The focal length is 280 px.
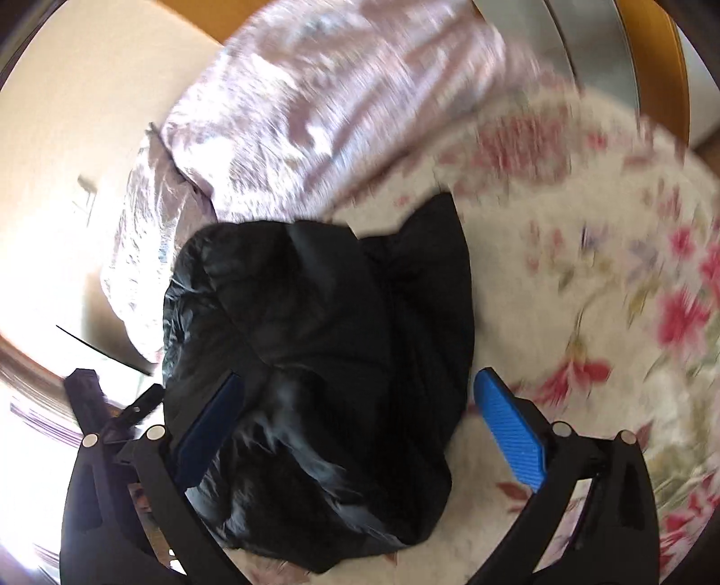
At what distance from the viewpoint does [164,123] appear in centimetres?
34.5

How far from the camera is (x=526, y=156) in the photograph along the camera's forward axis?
0.202 meters

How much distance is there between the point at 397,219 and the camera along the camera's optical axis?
272 mm

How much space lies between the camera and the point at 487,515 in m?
0.104

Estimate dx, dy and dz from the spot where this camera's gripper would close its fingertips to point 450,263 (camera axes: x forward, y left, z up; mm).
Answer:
(32, -54, 54)

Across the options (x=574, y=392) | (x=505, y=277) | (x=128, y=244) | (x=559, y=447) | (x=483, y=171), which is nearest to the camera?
(x=559, y=447)

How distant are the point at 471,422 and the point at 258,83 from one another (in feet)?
1.359

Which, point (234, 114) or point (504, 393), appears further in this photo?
point (234, 114)

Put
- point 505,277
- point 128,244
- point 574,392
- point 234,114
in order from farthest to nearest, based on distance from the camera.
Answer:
point 128,244 → point 234,114 → point 505,277 → point 574,392

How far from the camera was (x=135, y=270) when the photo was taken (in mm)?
511

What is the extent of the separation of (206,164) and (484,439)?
47.9 centimetres

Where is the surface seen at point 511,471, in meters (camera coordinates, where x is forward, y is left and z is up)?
(0.111, -0.083, -0.097)

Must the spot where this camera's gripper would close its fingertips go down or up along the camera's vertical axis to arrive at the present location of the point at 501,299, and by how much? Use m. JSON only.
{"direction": "up", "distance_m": 0.032}

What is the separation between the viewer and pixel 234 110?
11.45 inches

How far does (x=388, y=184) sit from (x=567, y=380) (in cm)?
27.8

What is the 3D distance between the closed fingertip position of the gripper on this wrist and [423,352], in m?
0.043

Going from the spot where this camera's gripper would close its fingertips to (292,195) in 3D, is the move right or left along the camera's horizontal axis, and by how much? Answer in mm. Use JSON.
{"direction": "left", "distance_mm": 92}

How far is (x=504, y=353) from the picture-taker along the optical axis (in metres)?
0.149

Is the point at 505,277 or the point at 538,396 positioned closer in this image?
the point at 538,396

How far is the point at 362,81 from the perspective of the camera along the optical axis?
25.4 centimetres

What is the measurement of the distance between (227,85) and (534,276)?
432 millimetres

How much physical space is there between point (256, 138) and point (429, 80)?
224 mm

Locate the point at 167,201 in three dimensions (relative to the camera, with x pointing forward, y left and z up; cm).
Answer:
(39.5, 34.4, 16.6)

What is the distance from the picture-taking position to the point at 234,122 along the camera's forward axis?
0.295m

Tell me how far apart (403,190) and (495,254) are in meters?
0.145

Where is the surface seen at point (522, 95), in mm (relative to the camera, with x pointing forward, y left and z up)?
(238, -207, 250)

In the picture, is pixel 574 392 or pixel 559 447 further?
pixel 574 392
